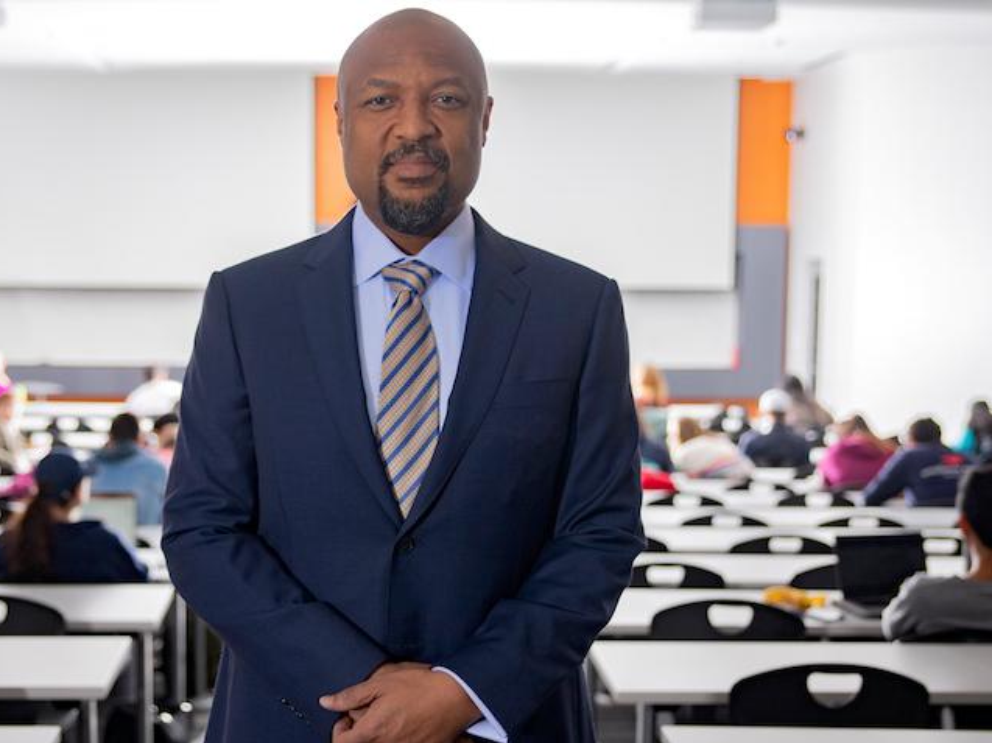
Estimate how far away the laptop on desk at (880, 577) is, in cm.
414.8
